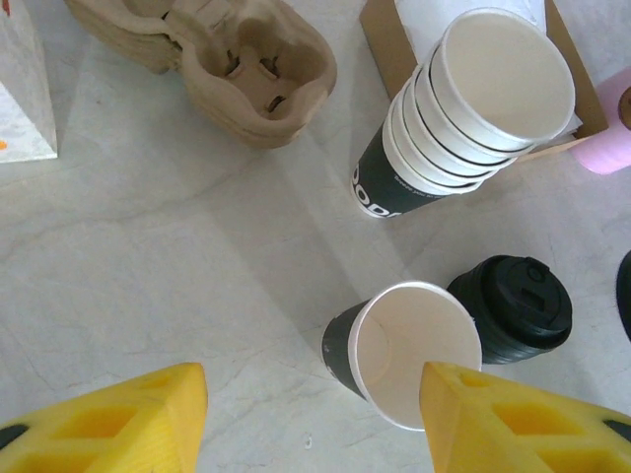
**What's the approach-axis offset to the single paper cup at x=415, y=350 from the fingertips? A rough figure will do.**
17 cm

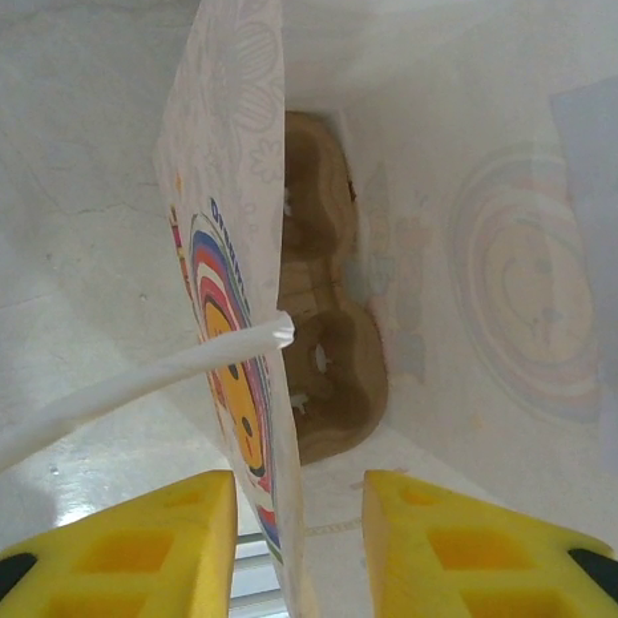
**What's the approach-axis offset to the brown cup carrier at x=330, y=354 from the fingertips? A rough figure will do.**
24 cm

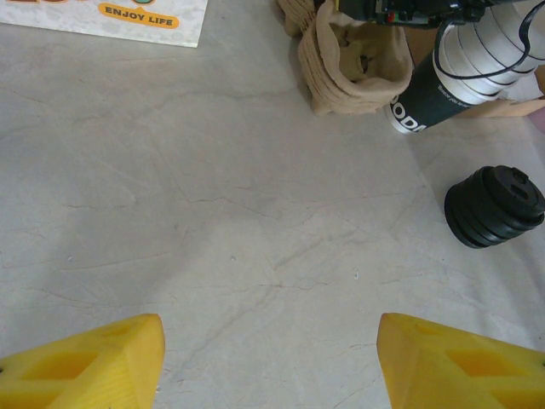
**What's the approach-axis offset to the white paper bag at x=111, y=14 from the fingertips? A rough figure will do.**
29 cm

